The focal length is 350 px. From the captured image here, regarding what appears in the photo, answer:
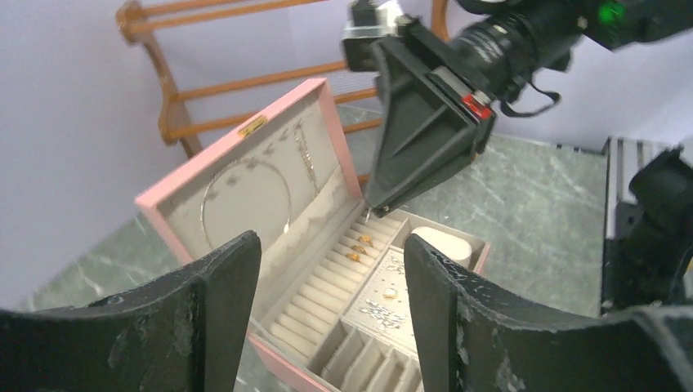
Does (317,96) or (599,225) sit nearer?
(317,96)

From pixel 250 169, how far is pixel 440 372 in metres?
0.289

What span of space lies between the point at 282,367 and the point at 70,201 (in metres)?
0.435

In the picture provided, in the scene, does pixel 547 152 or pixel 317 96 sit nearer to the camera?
pixel 317 96

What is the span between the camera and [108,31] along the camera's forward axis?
514mm

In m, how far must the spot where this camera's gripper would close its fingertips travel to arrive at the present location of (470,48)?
0.173

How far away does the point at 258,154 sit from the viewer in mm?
350

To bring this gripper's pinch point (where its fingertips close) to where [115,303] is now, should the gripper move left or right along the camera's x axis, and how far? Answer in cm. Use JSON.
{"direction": "left", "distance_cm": 4.3}

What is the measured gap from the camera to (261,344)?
0.344m

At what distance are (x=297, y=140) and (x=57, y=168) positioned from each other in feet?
1.256

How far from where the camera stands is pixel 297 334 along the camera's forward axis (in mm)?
361

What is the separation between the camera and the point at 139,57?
0.562 m

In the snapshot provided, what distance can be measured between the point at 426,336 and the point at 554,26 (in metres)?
0.241

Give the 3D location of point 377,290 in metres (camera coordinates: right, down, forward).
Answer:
(0.035, 0.100, 0.382)

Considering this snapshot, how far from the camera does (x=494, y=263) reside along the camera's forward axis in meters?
0.481

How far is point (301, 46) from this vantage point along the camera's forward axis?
858 millimetres

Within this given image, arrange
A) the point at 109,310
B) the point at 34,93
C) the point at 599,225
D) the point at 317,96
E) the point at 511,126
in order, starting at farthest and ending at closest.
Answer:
the point at 511,126 → the point at 599,225 → the point at 34,93 → the point at 317,96 → the point at 109,310

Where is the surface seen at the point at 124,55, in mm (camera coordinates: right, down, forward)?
(-343, -221, 543)

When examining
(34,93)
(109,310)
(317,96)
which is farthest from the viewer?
(34,93)

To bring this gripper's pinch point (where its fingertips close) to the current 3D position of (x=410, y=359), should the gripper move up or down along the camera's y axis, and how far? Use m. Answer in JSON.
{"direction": "down", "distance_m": 0.130}

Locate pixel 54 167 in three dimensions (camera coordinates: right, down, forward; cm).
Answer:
(-41.9, -4.4, 50.1)

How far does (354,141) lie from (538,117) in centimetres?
37.4

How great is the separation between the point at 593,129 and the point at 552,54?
53.5cm

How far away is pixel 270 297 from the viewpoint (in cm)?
37.3

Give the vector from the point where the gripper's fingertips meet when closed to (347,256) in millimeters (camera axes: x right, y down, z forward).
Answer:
(9, 53, 278)

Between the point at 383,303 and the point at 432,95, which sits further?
the point at 383,303

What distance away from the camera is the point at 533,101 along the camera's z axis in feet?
2.270
